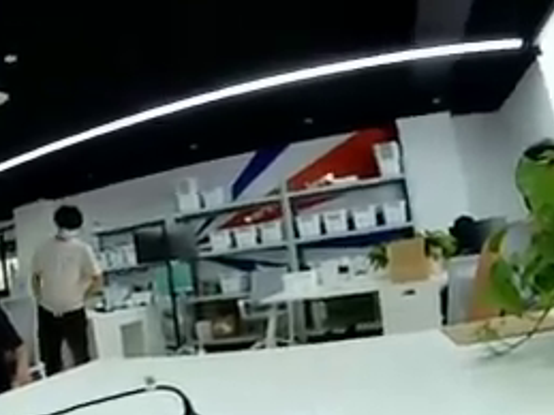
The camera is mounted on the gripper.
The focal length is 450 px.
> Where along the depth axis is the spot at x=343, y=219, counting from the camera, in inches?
The spot at x=343, y=219 has a depth from the camera of 197.5 in.
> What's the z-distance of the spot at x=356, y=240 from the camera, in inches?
From where the picture was taken, the spot at x=356, y=240 is about 196.3 in away.
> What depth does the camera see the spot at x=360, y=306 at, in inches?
From the lens, the spot at x=360, y=306 is about 136.2 in away.
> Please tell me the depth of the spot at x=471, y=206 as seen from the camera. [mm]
Measured from the camera, the spot at x=471, y=206 is 4720 mm away.
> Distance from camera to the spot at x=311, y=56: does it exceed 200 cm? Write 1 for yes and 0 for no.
1
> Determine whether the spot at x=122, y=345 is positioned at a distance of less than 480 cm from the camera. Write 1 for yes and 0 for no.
1
